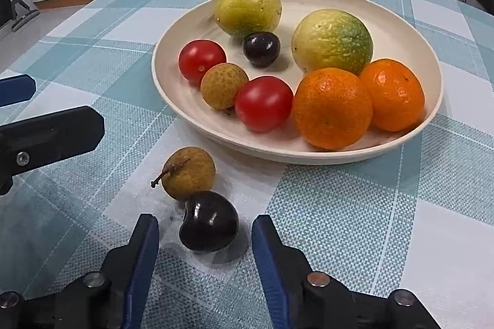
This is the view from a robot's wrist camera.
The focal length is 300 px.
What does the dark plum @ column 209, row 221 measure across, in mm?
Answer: 24
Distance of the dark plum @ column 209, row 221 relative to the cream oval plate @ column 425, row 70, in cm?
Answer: 17.1
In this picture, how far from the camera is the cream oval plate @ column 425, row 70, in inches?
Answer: 5.9
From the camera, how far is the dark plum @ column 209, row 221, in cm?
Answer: 11.7
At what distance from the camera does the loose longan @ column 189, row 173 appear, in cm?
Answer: 13.3
